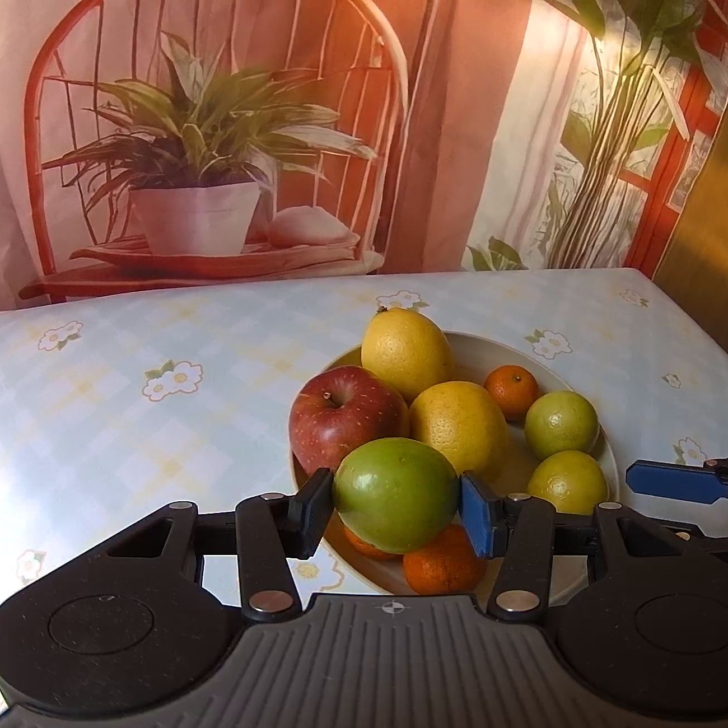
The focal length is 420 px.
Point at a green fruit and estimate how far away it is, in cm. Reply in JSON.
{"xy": [395, 486], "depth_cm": 13.2}
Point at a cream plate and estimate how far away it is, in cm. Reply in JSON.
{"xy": [483, 351], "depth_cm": 29.4}
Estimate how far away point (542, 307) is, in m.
0.398
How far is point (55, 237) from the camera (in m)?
0.337
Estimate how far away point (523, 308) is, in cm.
38.9
